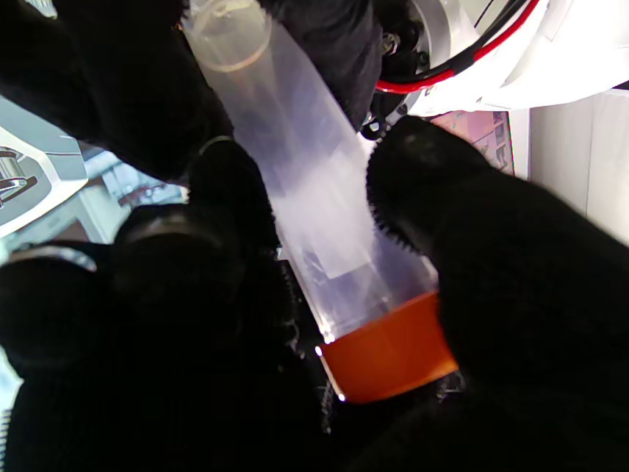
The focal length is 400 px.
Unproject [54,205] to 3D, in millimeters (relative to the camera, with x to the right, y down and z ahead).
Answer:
(-577, -68, 818)

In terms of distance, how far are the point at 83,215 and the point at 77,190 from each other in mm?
63

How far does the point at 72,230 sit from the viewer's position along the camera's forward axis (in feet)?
2.821

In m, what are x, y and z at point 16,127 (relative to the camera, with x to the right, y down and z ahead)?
(-0.615, -0.225, 0.748)

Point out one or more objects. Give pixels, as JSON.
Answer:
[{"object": "tube", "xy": [317, 217]}]

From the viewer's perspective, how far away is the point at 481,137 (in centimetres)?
103.7

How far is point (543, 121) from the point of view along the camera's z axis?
3.536m

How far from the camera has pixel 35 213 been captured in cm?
75.3

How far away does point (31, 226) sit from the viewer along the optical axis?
73.6 centimetres

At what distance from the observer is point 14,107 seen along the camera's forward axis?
2.476 feet

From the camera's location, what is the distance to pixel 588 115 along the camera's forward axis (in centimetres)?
320.2

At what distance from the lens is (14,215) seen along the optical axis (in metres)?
0.695
